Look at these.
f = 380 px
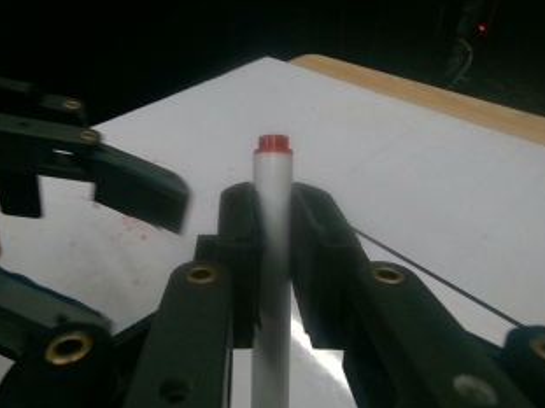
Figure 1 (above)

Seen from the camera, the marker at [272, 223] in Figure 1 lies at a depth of 9.8 cm.
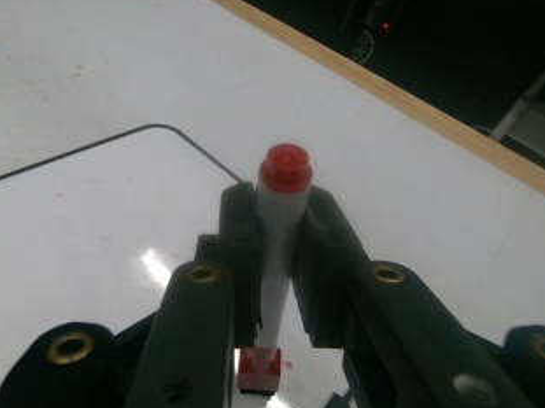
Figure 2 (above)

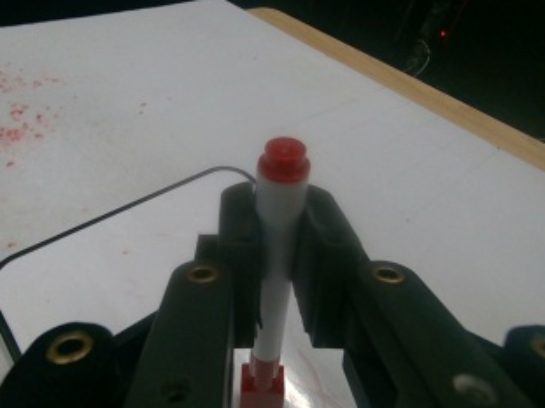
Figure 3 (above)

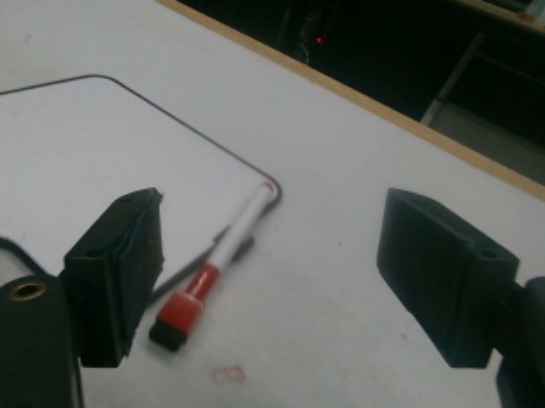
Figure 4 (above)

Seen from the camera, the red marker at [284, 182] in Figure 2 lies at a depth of 8.3 cm.
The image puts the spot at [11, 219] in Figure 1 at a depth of 31.8 cm.
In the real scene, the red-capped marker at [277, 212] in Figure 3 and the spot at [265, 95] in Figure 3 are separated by 27.6 cm, point to point.
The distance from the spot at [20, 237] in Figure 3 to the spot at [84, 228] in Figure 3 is 3.3 cm.
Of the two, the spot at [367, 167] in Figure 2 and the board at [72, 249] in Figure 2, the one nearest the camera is the board at [72, 249] in Figure 2.
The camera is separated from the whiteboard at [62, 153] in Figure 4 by 23.3 cm.
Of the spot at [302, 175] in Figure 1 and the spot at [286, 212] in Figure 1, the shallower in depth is the spot at [286, 212] in Figure 1.
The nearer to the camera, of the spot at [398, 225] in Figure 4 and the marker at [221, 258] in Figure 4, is the spot at [398, 225] in Figure 4.
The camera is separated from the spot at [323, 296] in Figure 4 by 21.4 cm.
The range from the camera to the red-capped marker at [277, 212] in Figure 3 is 8.8 cm.
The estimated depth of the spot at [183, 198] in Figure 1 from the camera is 14.7 cm.
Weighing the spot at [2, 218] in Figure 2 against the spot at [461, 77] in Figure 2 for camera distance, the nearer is the spot at [2, 218] in Figure 2.
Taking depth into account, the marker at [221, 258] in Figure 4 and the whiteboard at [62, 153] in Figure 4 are 12.7 cm apart.
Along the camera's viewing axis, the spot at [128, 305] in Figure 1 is 24.9 cm out.
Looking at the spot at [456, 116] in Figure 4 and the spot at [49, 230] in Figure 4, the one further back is the spot at [456, 116] in Figure 4.
